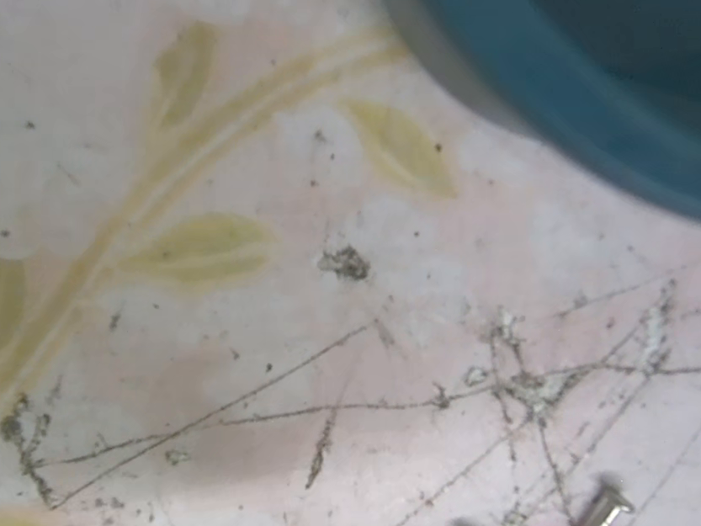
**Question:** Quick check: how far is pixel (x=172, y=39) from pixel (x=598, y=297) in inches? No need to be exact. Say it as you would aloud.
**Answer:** Four inches.

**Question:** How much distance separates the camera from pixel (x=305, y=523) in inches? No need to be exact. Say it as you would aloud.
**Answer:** Five inches.

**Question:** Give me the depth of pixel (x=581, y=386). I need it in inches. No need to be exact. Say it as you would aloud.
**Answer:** Five inches.

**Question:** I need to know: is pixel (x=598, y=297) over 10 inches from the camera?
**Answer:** No.

